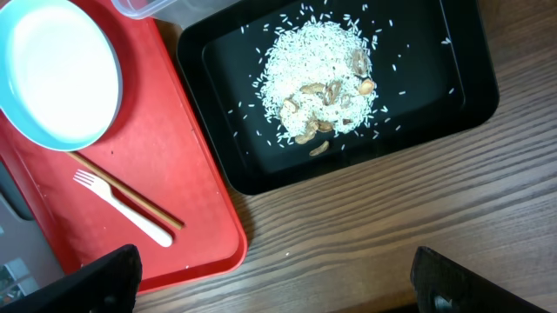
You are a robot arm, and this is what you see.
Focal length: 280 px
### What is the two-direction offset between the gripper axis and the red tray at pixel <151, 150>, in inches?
6.3 inches to the left, 2.9 inches down

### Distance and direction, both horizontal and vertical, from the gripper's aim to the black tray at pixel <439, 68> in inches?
6.4 inches to the right, 1.4 inches up

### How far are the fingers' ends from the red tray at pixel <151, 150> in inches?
Roughly 12.3 inches

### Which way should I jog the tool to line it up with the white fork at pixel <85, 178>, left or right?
Left

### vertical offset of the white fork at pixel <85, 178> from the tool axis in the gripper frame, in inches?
4.6 inches down

